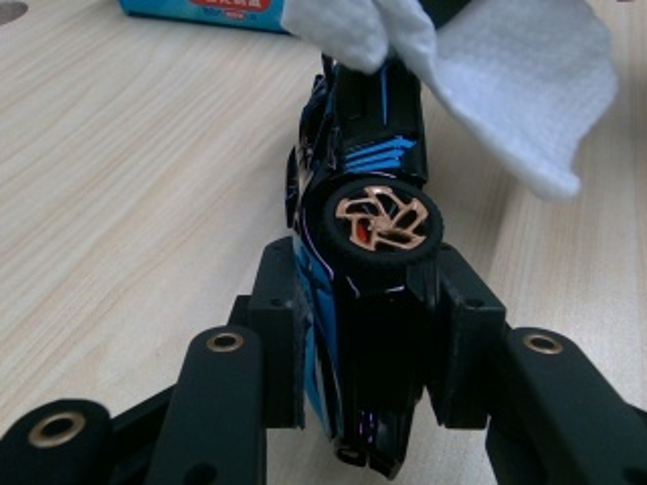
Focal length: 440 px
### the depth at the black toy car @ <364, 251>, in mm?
70

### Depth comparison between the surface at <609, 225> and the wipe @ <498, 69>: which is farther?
surface at <609, 225>

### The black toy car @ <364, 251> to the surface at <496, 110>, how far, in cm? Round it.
7

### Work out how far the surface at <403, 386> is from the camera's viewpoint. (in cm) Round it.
8

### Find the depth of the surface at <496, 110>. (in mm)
111

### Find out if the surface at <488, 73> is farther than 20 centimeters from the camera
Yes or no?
no

